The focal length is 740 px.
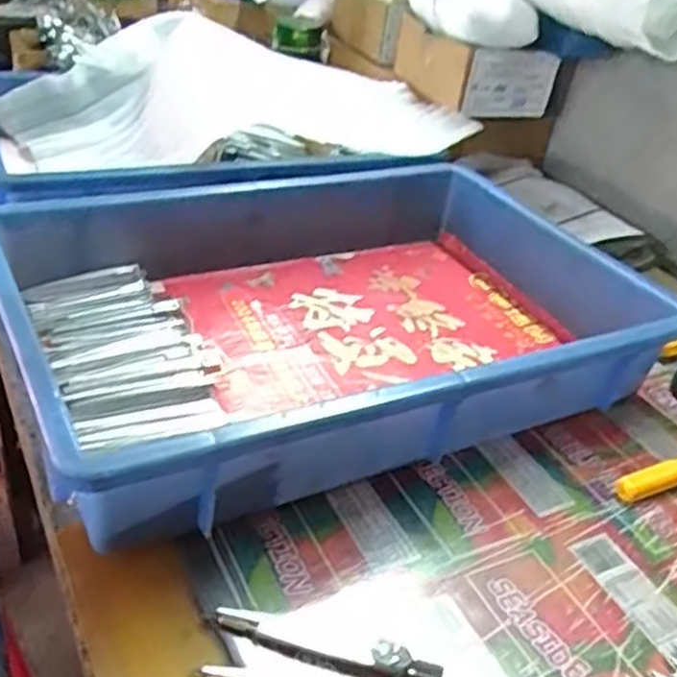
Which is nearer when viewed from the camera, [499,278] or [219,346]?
[219,346]

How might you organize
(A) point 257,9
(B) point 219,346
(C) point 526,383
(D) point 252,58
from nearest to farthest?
(C) point 526,383 → (B) point 219,346 → (D) point 252,58 → (A) point 257,9

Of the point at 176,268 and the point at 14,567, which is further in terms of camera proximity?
the point at 14,567

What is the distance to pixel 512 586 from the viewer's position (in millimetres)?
401

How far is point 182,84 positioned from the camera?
809 mm

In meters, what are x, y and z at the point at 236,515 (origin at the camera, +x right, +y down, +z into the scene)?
(-0.055, 0.096, 0.403)

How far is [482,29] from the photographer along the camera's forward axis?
70.9 centimetres

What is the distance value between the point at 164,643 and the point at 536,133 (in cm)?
67.7

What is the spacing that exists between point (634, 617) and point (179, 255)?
0.404 meters

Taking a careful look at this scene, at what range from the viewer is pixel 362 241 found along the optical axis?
0.686m

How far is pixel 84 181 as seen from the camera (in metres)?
0.577

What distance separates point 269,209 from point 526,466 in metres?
0.298

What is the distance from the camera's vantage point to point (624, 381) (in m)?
0.520

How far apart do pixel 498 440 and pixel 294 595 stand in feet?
0.605

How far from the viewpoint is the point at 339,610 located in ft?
1.230

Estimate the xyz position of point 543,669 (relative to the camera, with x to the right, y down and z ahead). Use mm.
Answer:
(99, 160, 363)

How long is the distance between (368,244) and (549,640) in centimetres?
40.0

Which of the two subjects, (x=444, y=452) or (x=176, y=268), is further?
(x=176, y=268)

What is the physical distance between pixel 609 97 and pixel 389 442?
0.539m

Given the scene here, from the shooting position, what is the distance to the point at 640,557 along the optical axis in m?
0.433

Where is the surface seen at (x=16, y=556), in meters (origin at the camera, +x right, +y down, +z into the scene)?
(-0.488, 0.330, 1.116)

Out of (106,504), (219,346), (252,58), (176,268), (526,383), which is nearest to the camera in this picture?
(106,504)

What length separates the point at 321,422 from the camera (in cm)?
37.6
